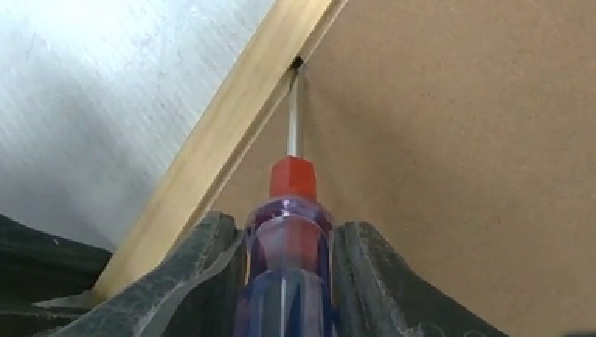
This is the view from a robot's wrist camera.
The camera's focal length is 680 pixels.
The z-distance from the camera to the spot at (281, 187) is 15.7 cm.
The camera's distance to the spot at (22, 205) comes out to 25.0 cm.
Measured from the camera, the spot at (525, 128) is 21.6 cm away.
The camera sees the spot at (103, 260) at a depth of 24.1 cm.
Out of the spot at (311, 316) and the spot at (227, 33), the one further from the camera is the spot at (227, 33).
